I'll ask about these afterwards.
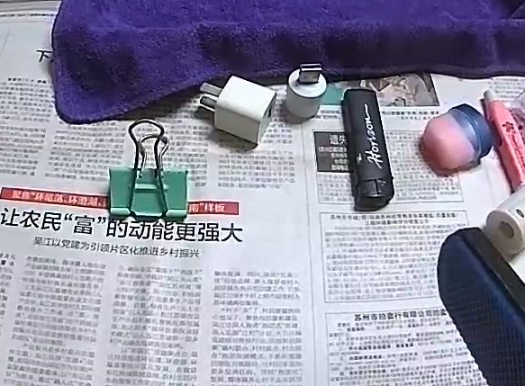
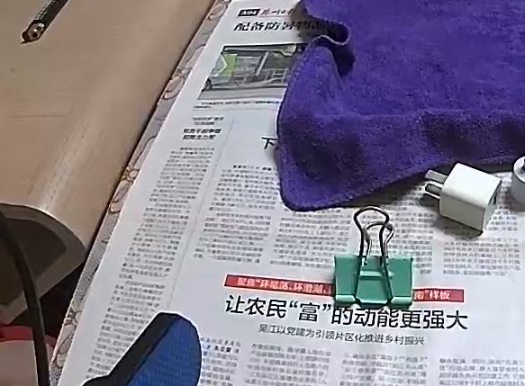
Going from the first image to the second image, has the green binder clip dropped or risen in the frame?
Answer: dropped
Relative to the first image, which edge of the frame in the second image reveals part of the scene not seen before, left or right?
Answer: left
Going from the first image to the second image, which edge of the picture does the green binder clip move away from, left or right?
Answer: left
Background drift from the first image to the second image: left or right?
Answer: right
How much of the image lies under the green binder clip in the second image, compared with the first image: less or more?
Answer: less
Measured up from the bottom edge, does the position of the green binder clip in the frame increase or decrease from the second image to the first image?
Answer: increase
